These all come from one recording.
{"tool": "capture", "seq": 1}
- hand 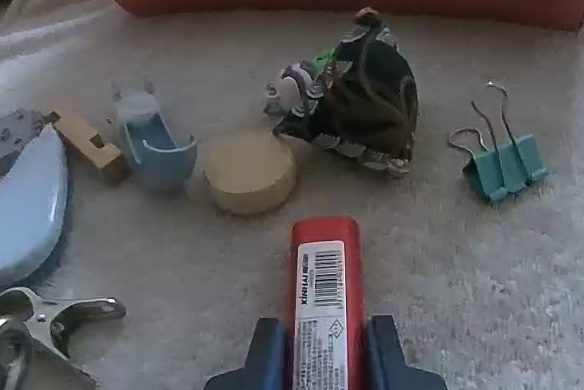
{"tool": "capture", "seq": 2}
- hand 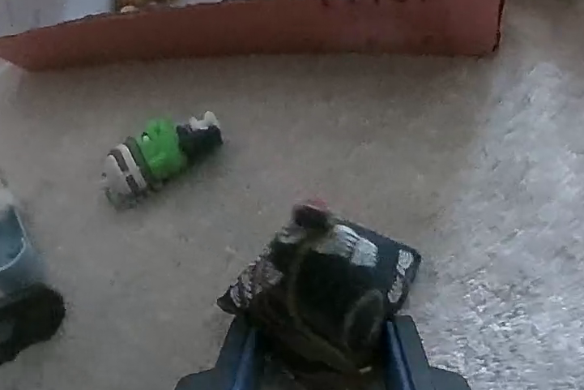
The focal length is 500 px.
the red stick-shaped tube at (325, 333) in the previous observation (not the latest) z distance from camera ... 0.117 meters
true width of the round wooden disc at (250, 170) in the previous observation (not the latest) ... 0.033 meters
